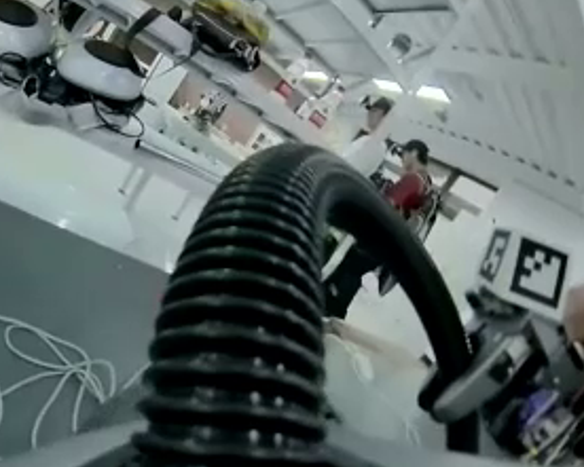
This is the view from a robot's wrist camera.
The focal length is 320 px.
- the point at (81, 206) or the point at (138, 351) farther away: the point at (81, 206)
- the point at (282, 15) depth (from camera): 1.39 meters
- the point at (498, 161) observed depth: 4.30 meters
- estimated depth of the point at (475, 210): 4.46 meters
- camera range to the point at (460, 45): 2.90 meters
- 3D distance between the point at (138, 351) and the point at (460, 45): 3.72 meters
- depth reading for the point at (360, 411): 1.28 meters
